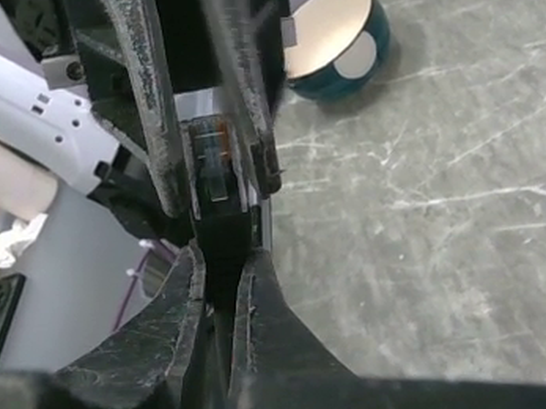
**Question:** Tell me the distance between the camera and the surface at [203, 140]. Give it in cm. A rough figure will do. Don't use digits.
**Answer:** Thirteen centimetres

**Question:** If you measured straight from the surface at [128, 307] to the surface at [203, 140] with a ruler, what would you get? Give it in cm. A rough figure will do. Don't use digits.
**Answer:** Fifty-three centimetres

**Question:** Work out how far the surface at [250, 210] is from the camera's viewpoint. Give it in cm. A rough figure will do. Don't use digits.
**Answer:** Thirteen centimetres

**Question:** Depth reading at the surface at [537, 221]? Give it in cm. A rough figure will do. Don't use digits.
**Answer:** Forty-one centimetres

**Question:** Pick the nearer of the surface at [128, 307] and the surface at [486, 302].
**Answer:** The surface at [486, 302]

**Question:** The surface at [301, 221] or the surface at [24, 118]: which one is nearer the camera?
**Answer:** The surface at [24, 118]

